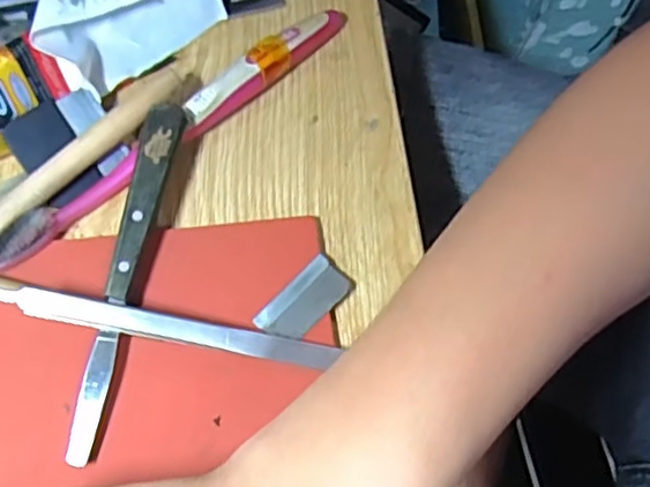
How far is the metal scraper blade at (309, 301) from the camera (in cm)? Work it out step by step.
Opposite edges: (261, 330), (332, 261)
Real size across the view ≈ 3.9 cm
Size in pixels = sqrt((332 - 261)^2 + (330 - 261)^2) = 99 px
Focal length ≈ 690 px
Depth = focal length * real size / size in pixels = 690 * 3.9 / 99 = 27.2 cm
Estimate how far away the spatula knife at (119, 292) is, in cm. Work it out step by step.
Opposite edges: (170, 103), (69, 464)
Real size across the view ≈ 14.4 cm
Size in pixels = sqrt((170 - 69)^2 + (464 - 103)^2) = 375 px
Depth = focal length * real size / size in pixels = 690 * 14.4 / 375 = 26.5 cm
